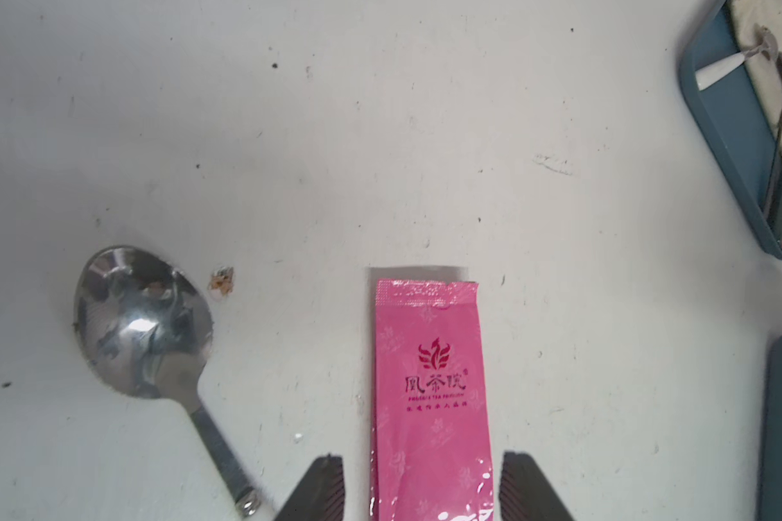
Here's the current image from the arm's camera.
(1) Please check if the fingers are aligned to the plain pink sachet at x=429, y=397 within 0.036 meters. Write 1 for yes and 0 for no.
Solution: 0
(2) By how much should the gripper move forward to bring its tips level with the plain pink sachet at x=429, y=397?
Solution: Approximately 7.9 centimeters
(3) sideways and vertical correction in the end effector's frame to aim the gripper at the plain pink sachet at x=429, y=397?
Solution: 2.3 centimeters to the right, then 7.8 centimeters down
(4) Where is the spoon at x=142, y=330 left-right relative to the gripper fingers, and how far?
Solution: 8.1 centimeters to the left
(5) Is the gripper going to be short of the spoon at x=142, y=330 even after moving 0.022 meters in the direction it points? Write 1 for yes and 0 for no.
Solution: 1
